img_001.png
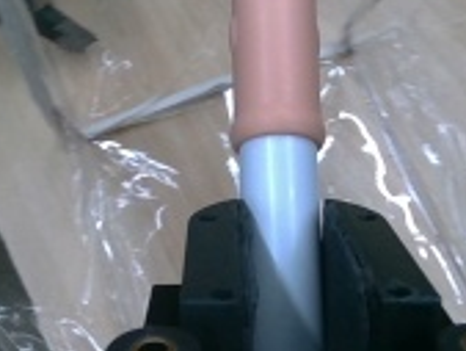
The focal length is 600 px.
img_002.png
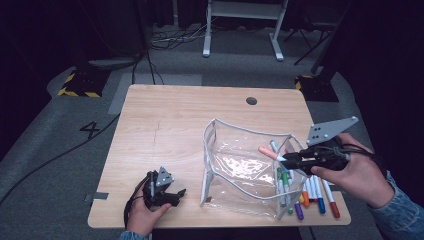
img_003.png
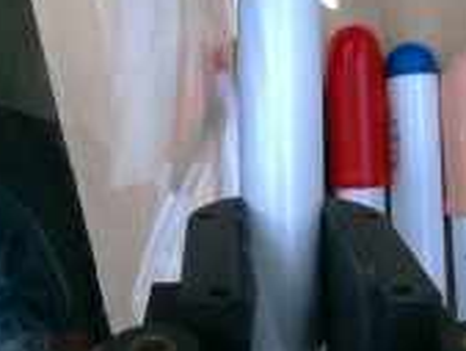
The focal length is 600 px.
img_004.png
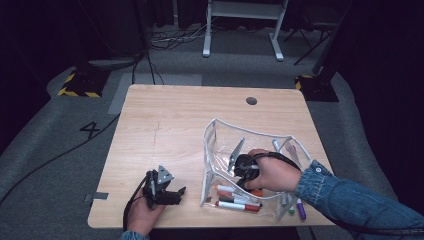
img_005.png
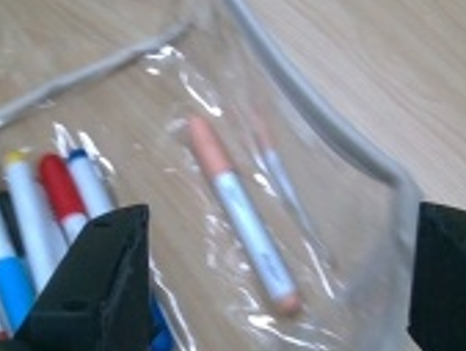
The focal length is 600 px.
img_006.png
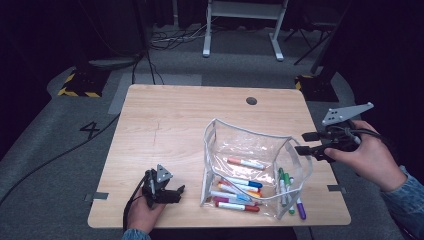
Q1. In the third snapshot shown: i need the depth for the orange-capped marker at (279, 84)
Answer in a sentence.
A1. The depth is 12.1 cm.

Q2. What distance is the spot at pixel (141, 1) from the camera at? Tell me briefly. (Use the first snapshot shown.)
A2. About 43.5 cm from the camera.

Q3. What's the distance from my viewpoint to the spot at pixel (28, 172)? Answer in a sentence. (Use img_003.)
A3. That's 27.3 cm.

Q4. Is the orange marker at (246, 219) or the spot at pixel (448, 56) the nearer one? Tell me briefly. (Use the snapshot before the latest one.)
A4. The orange marker at (246, 219), I think.

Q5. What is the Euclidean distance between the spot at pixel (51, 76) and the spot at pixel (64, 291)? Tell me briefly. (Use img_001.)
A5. Around 15.0 cm, point to point.

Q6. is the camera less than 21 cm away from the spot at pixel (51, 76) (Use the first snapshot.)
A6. No

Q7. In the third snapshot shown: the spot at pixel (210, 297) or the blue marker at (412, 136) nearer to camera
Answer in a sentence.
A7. The spot at pixel (210, 297) is nearer the lens.

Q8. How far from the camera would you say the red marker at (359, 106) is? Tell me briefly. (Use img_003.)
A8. Maybe 17.0 cm.

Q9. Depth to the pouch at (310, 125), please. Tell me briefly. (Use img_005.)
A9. Approximately 38.2 cm.

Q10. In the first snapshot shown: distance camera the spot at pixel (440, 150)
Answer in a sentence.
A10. The camera is 38.1 cm from the spot at pixel (440, 150).

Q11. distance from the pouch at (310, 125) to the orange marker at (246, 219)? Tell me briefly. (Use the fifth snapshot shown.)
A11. About 8.0 cm.

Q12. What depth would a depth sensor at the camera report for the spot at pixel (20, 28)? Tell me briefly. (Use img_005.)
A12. 42.1 cm, roughly.

